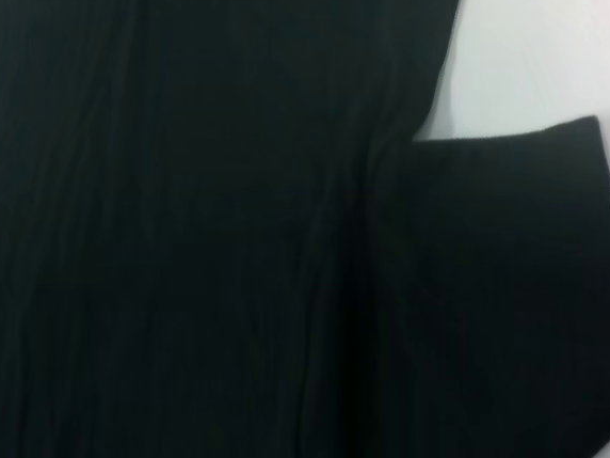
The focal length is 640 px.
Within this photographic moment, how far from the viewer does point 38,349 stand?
37.9 cm

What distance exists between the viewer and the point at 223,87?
37.5 cm

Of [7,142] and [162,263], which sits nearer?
[162,263]

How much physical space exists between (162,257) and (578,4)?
0.774ft

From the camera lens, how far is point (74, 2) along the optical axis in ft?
1.640

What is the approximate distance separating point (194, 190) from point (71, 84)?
0.166m

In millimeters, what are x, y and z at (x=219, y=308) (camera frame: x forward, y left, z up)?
(318, 42, -39)

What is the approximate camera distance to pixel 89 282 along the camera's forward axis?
1.238ft

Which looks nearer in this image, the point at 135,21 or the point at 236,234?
the point at 236,234

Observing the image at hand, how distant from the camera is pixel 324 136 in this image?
1.050ft

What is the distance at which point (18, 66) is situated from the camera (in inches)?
20.08

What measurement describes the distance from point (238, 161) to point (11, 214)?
189mm

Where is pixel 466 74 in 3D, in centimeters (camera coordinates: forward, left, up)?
(29.3, -7.3, 7.0)

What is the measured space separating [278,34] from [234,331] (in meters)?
0.169

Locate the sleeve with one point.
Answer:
(501,290)

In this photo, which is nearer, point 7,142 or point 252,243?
point 252,243

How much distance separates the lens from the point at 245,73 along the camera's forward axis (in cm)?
36.8

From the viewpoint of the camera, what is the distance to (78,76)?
46.0 cm
